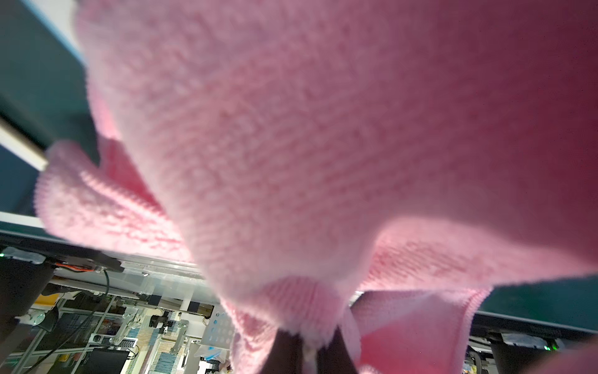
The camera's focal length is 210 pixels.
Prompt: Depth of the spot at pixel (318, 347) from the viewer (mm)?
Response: Close to 68mm.

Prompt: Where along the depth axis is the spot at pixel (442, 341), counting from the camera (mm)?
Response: Estimated at 128mm.

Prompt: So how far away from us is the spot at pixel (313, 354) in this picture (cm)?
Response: Looks like 6.7cm.

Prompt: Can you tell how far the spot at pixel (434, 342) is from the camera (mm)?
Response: Close to 129mm.

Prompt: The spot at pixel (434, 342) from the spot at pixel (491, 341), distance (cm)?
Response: Somewhere around 18.3cm.

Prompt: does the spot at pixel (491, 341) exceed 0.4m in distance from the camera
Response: no

